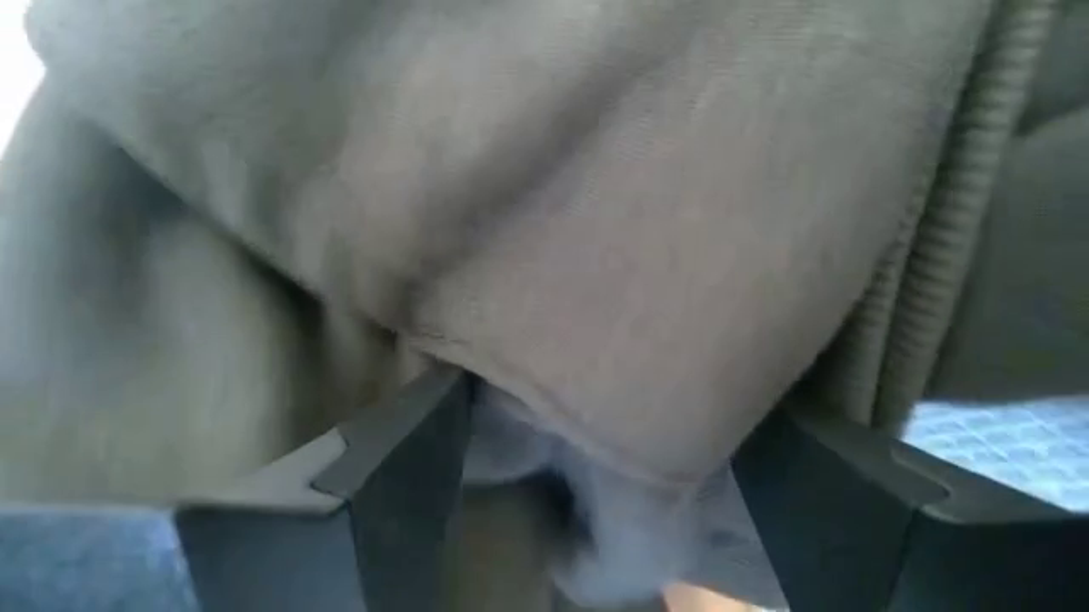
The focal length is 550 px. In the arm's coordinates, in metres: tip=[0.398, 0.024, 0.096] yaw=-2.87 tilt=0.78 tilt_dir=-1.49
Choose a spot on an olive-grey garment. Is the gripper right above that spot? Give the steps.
Olive-grey garment: pixel (596, 374)
Going straight down, the gripper lands at: (595, 399)
Error right in the image ≈ -0.006 m
Error up in the image ≈ -0.002 m
Image right, in the arm's axes = (cos(yaw), sin(yaw)) = (cos(-2.87), sin(-2.87)) = (-0.963, -0.268)
Image up, in the arm's axes = (-sin(yaw), cos(yaw)) = (0.268, -0.963)
Move = error right · image right + error up · image up = -0.006 · (-0.963, -0.268) + (-0.002) · (0.268, -0.963) = (0.005, 0.004) m
Goal = tip + move = (0.398, 0.024) + (0.005, 0.004) = (0.403, 0.028) m
Length of the move = √(0.005² + 0.004²) = 0.006 m
Lined up (within 0.02 m)? 0.006 < 0.02, so yes
